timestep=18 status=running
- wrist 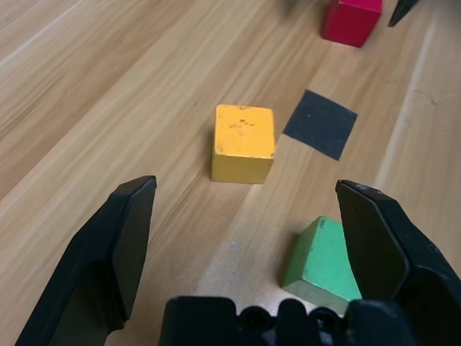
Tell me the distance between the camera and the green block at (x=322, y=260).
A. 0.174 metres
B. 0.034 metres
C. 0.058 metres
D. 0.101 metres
A

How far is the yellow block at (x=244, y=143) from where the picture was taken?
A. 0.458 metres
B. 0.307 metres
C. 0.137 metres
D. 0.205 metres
D

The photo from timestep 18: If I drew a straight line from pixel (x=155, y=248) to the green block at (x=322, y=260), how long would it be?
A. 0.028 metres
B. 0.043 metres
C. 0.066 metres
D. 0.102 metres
D

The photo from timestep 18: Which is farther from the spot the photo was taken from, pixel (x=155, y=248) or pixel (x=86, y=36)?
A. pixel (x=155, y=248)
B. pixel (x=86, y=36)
B

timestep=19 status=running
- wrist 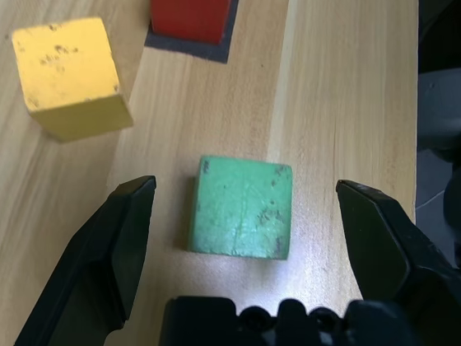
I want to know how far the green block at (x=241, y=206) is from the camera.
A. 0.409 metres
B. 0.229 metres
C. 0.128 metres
C

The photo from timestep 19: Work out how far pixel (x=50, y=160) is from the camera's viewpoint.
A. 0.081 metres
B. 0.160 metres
B

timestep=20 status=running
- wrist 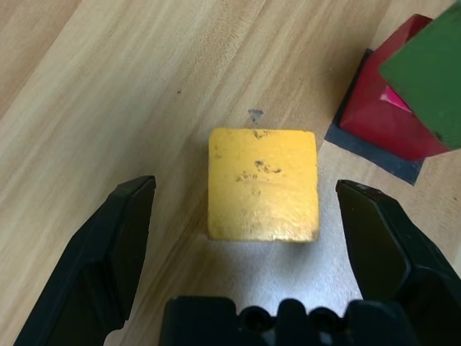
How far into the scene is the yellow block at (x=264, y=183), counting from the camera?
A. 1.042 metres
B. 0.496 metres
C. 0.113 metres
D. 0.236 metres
C

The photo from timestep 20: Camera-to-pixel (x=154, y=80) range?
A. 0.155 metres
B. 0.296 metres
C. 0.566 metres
A

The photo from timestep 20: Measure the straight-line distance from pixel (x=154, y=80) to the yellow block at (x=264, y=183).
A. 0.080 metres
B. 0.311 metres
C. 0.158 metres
A

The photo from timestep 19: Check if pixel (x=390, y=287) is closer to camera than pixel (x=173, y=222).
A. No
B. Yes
B

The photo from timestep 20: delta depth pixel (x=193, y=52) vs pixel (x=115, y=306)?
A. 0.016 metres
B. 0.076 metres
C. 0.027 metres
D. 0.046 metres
B

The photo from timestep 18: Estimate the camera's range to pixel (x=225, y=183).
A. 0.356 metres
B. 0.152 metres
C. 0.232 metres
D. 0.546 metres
C

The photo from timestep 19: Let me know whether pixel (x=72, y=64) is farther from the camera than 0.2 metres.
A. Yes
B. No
B

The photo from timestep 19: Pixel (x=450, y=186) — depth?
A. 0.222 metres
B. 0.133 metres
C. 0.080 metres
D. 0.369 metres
D

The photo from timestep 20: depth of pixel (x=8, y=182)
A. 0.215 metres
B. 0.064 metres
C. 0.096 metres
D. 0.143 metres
D

